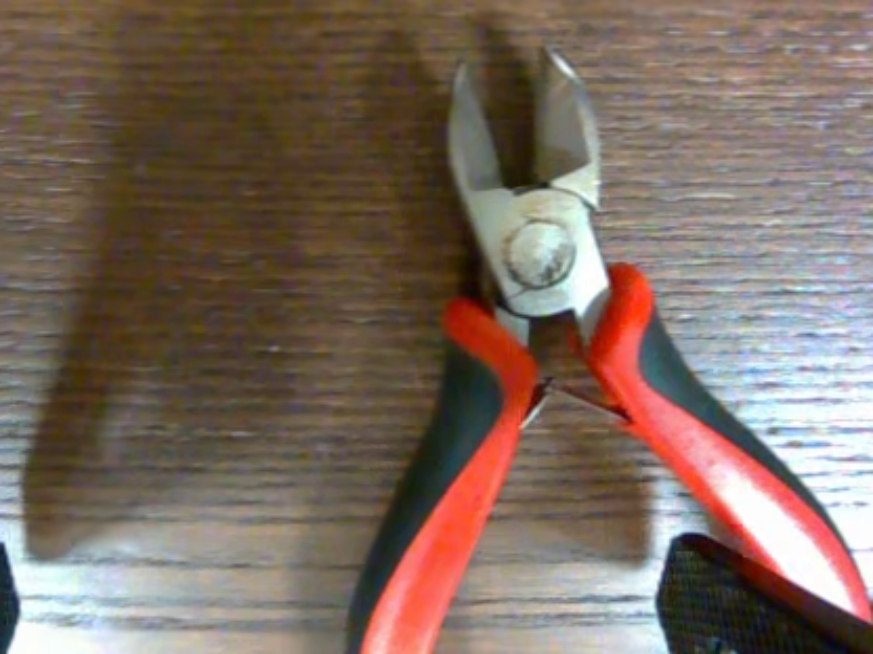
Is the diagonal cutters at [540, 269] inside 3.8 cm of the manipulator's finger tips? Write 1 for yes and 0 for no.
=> 0
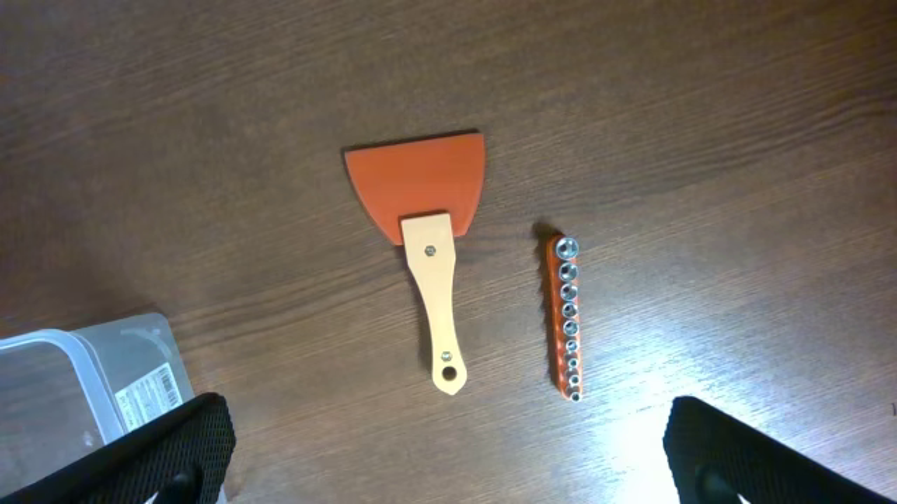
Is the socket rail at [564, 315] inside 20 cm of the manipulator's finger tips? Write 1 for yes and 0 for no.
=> 0
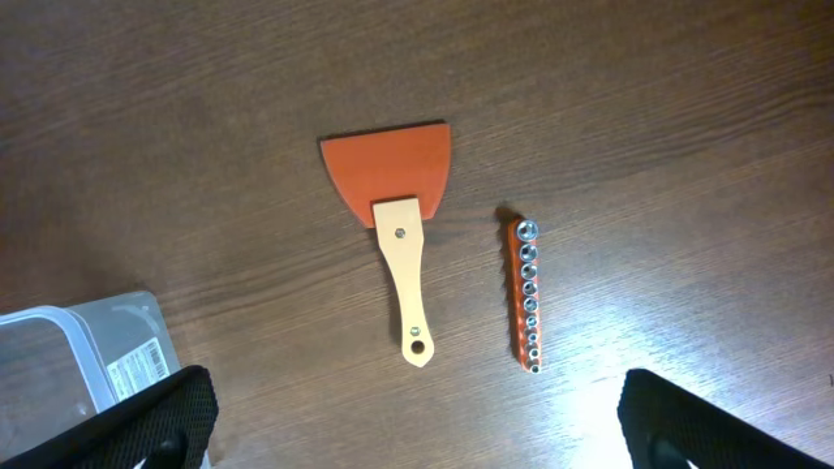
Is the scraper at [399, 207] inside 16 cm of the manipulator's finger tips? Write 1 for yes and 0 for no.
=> 0
